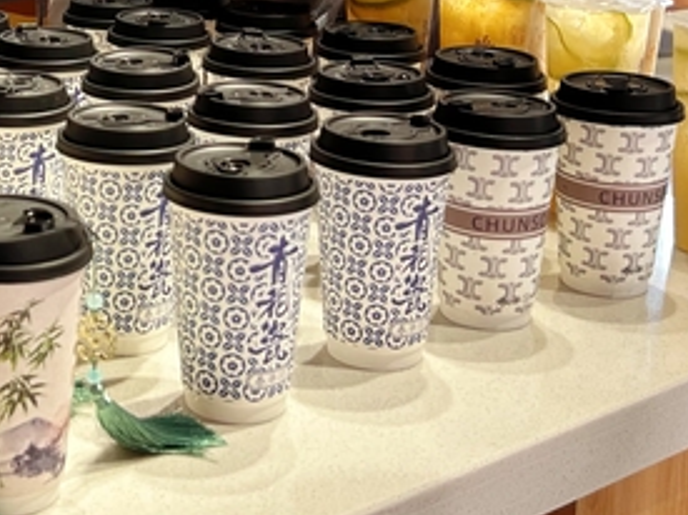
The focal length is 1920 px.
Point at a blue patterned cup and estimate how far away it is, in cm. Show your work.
Position in the image: (238, 276)
Opposite edges: (236, 423), (241, 146)
Size in the image = sqrt((241 - 236)^2 + (423 - 146)^2) = 277 px
Real size ≈ 15.0 cm
Distance from the camera = focal length * real size / size in the image = 1920 * 15.0 / 277 = 104.0 cm
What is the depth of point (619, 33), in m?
1.34
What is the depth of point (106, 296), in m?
1.12
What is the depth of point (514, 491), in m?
1.04
